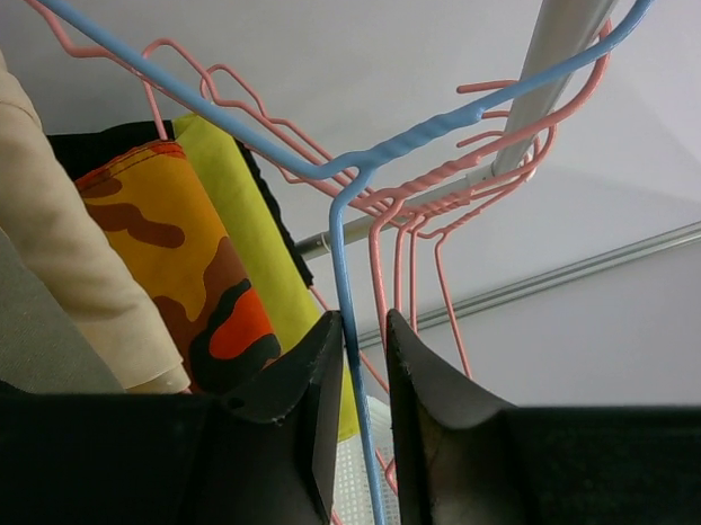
Please determine how far apart pixel (177, 281) and pixel (206, 201) are. Give it in cm. No need to be exact. Just the number.
6

Can you tell me whether pixel (177, 281) or pixel (434, 20) is closer to the camera?
pixel (177, 281)

distance camera pixel (206, 201)
Give it in cm. No need to be exact. Just the number.
29

How far back from pixel (272, 308) is pixel (644, 72) along the optical axis? Give it in cm. No need to be exact. Just the number.
21

distance camera pixel (673, 374)
Give it in cm. No need to be exact. Just the number.
83

the camera and pixel (686, 161) less than 100 centimeters apart? True or false?
True.

What distance is there between pixel (686, 161) and pixel (434, 20)? Give it in cm. No need to be exact. Just the number.
55

Could you work out the distance between pixel (272, 308) and pixel (644, 72)? Give it in cm. No need to be exact. Just the number.
57

